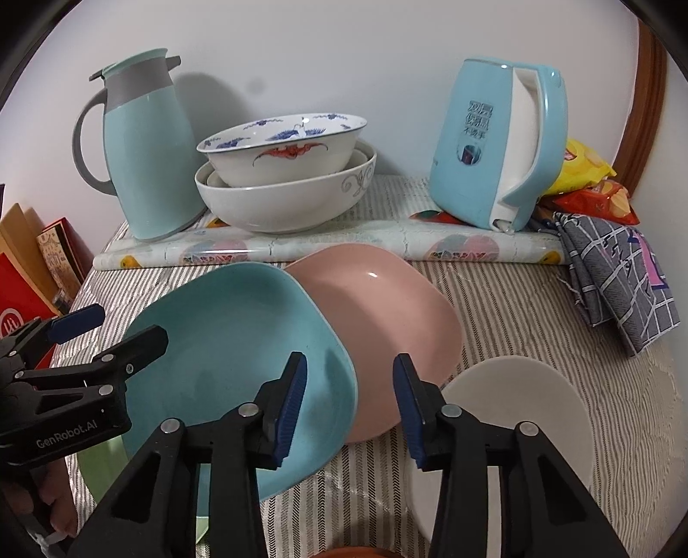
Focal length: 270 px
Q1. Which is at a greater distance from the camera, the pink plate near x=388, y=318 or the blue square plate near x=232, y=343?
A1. the pink plate

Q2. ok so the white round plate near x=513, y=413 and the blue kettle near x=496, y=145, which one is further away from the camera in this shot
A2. the blue kettle

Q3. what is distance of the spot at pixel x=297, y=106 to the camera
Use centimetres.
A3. 30.6 centimeters

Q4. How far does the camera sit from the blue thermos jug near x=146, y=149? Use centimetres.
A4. 20.8 centimeters

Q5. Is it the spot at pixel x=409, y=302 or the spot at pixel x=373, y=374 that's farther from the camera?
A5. the spot at pixel x=409, y=302

